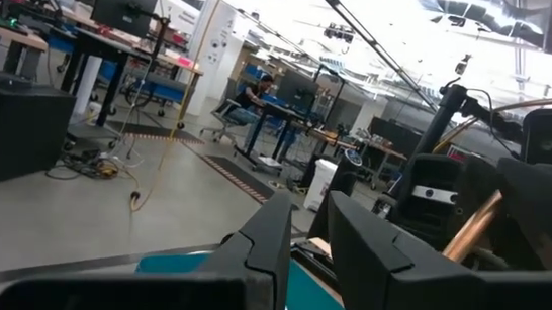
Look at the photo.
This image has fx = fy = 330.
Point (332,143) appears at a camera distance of 4.84 m.
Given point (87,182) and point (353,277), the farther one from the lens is point (87,182).
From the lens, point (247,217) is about 3.05 m away.
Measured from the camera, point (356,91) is 5.66 m away.
